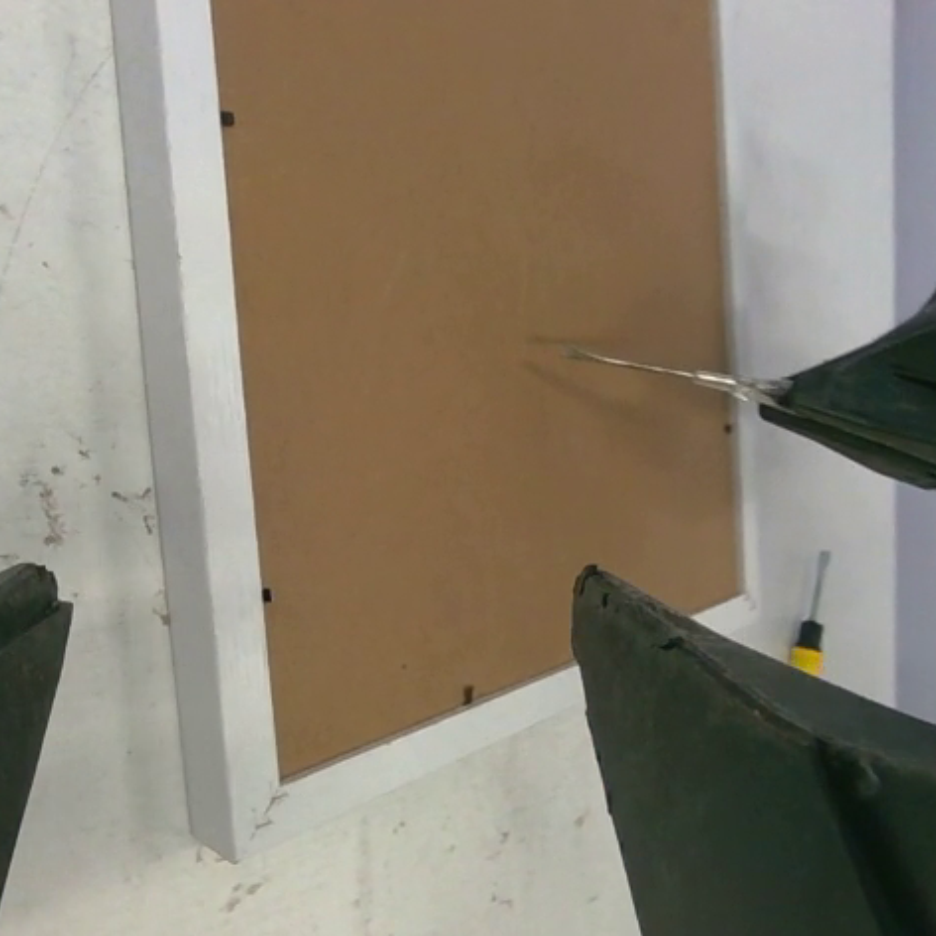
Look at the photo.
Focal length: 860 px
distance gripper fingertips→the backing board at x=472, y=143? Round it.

~23 cm

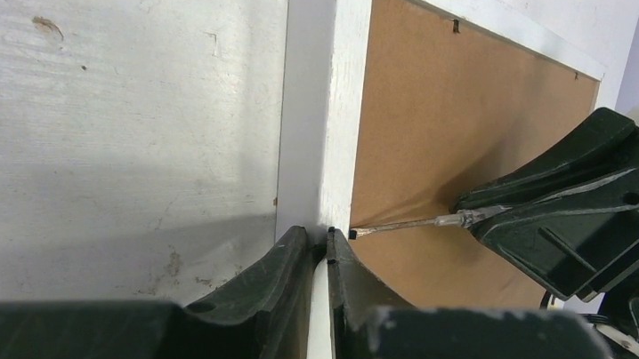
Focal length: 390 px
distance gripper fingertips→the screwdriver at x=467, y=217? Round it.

~10 cm

